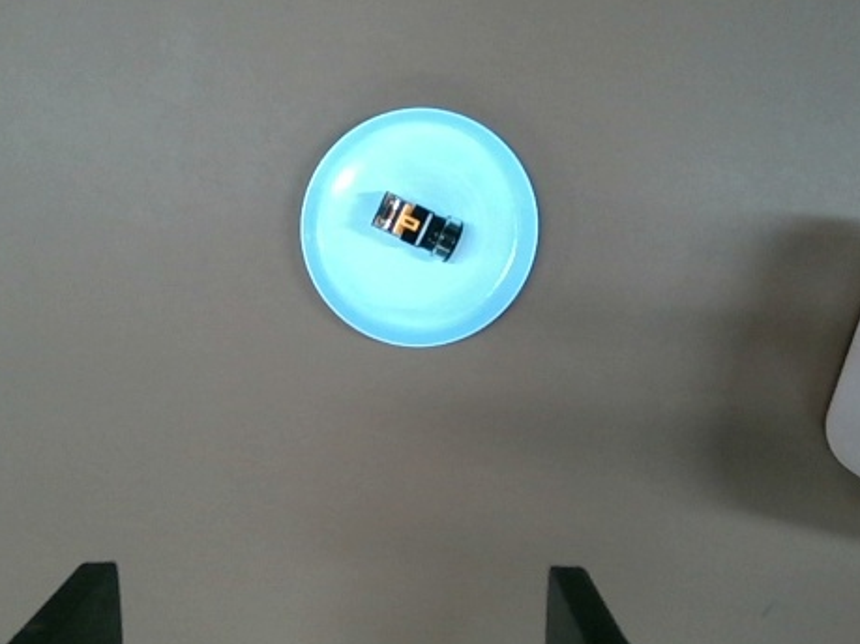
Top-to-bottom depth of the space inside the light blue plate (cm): 1.3
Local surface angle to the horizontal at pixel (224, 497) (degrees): 0
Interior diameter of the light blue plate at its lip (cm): 17.2
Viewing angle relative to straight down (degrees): 9
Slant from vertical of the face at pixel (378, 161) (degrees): 84
